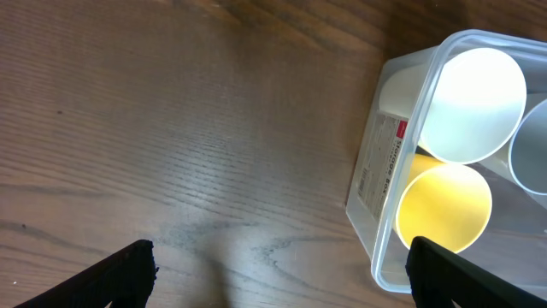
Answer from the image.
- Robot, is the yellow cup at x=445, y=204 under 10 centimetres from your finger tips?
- No
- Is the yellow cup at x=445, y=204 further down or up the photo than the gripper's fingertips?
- Up
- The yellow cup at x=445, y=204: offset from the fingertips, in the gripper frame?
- Right by 14.8 centimetres, down by 7.2 centimetres, forward by 12.5 centimetres
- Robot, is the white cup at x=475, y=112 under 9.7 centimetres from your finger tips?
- No
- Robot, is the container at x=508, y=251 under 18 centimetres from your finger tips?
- No
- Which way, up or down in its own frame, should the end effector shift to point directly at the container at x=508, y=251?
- Down
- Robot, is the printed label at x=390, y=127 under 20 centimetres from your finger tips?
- Yes
